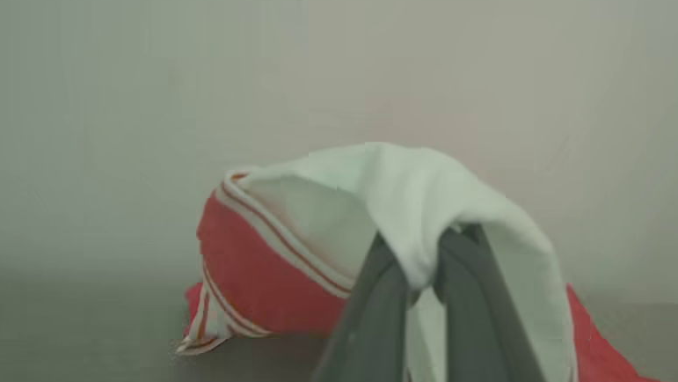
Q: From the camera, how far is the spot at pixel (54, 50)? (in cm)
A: 39.2
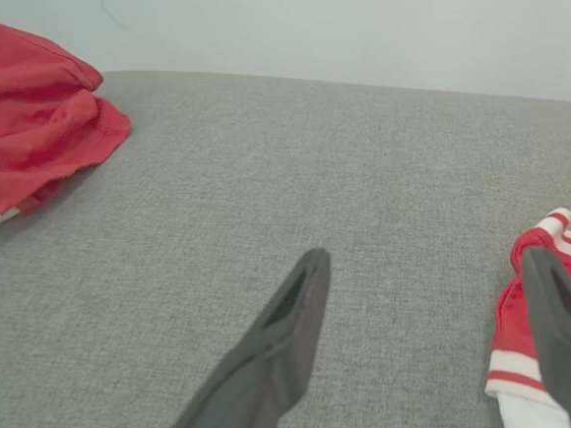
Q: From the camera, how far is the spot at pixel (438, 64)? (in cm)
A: 59.4
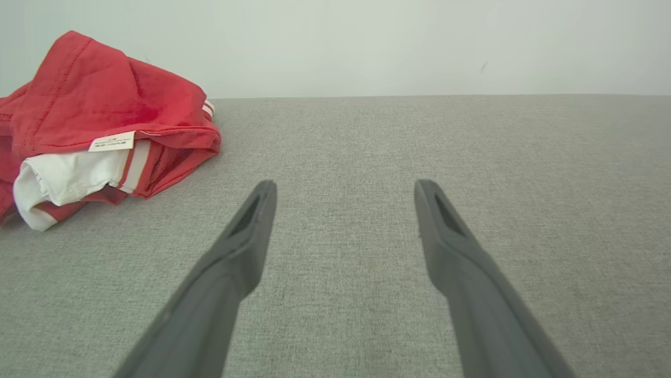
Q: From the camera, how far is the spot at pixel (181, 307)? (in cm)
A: 6.8
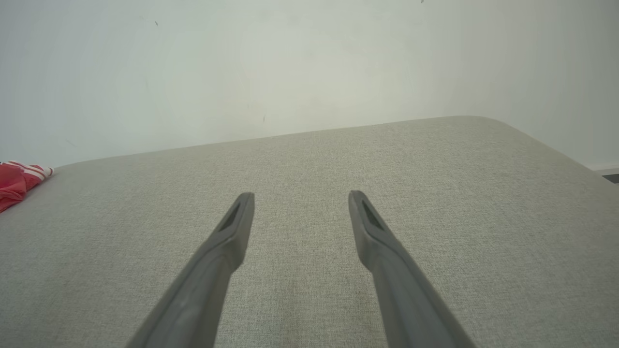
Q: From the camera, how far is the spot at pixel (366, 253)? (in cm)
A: 8.7
